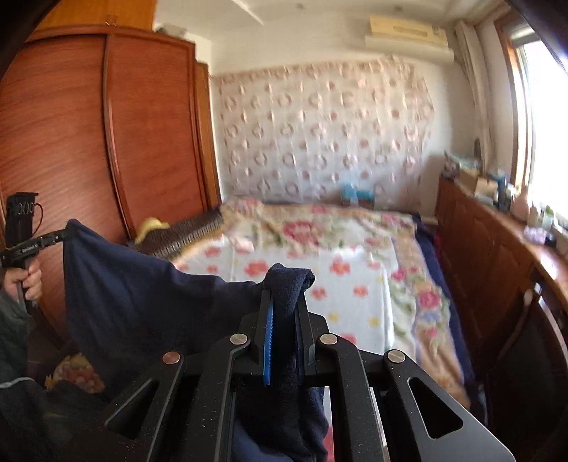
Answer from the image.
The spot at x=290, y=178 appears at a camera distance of 219cm.
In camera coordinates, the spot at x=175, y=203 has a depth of 126cm.
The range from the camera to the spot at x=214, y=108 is 204cm.
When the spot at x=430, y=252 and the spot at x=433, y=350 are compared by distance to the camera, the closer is the spot at x=433, y=350.
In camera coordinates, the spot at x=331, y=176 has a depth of 206cm.
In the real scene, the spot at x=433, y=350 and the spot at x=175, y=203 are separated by 148cm, point to point.
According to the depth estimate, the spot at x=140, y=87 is 77cm from the camera.
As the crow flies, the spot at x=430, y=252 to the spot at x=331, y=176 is 133cm.
